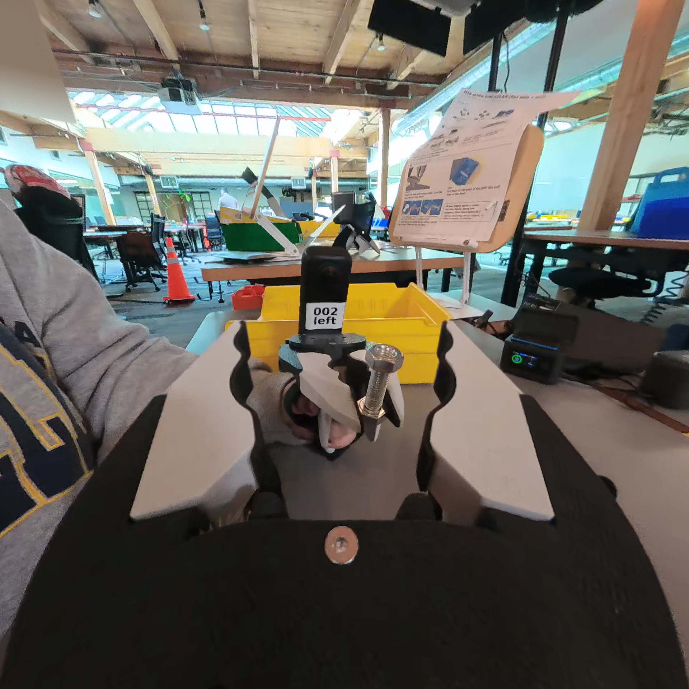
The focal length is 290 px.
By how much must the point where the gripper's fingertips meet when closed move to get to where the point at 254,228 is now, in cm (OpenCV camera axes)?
(-33.2, -41.7, 91.6)

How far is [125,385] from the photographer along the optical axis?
305mm

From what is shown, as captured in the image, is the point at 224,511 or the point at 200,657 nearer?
the point at 200,657

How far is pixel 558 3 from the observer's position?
148.0cm

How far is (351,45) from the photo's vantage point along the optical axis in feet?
14.187

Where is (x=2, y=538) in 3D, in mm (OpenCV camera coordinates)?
(-221, 125, 187)

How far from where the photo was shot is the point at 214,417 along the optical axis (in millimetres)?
80

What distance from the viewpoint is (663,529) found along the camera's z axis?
8.54 inches

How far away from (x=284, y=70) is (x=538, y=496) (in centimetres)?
630.6

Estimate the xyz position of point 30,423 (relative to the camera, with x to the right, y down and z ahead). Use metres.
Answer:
(-0.237, 0.059, 0.218)

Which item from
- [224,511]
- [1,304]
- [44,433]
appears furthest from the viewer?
[1,304]

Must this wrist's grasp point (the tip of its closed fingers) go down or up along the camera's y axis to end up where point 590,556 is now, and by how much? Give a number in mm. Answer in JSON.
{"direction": "down", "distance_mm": 51}

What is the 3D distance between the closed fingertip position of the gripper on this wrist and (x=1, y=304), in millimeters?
311

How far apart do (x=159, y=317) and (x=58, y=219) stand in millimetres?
1141

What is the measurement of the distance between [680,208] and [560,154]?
3478mm

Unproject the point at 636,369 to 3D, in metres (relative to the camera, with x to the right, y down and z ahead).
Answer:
(0.433, 0.036, 0.429)

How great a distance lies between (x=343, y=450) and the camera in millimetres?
293

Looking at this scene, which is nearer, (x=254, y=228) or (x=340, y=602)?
(x=340, y=602)

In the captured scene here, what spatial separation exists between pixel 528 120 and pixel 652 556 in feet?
2.208

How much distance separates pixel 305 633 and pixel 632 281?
8.860ft

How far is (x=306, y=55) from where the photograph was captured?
4.582 metres

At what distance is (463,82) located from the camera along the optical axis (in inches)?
164.13

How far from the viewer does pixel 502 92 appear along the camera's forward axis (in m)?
0.705

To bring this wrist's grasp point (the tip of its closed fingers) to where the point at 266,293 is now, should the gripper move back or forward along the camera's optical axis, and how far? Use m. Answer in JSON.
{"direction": "forward", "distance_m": 0.389}

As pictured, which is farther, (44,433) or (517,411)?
(44,433)

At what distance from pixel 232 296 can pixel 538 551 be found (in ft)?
8.912

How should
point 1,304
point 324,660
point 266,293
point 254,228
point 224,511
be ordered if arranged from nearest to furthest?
1. point 324,660
2. point 224,511
3. point 1,304
4. point 266,293
5. point 254,228
